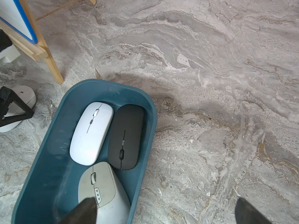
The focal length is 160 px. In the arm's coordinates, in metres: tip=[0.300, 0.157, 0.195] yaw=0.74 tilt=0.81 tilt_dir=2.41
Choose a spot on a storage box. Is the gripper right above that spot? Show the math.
Storage box: at (48, 172)
Spot straight below the gripper: (178, 187)
Offset right in the picture ~ -0.206 m
Offset up in the picture ~ 0.019 m
Picture right, in the arm's axes = (cos(yaw), sin(yaw)) = (cos(0.74), sin(0.74)) = (0.738, 0.674)
Picture up, in the arm's axes = (-sin(yaw), cos(yaw)) = (-0.674, 0.738)
Move = offset right * picture right + offset up * picture up = -0.206 * (0.738, 0.674) + 0.019 * (-0.674, 0.738) = (-0.165, -0.125) m
Goal = tip + move = (0.300, 0.157) + (-0.165, -0.125) = (0.135, 0.032) m
Distance to move = sqrt((-0.165)**2 + (-0.125)**2) = 0.207 m
Lined up (within 0.02 m)? 0.207 >= 0.02, so no
